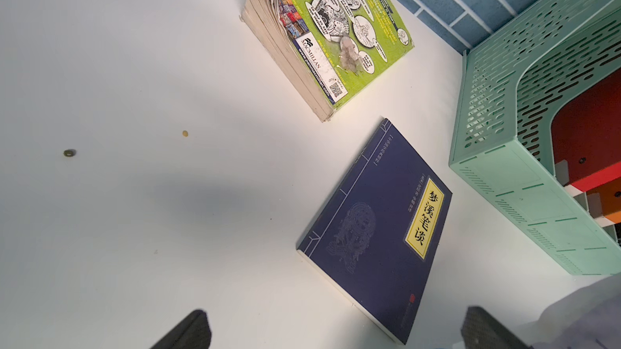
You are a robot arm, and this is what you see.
the dark blue book @ (370,241) left or right of hand: right
gripper approach distance the yellow title label @ (428,210): 192mm
the yellow title label @ (428,210) offset left or right of the fingertips: right: 108mm
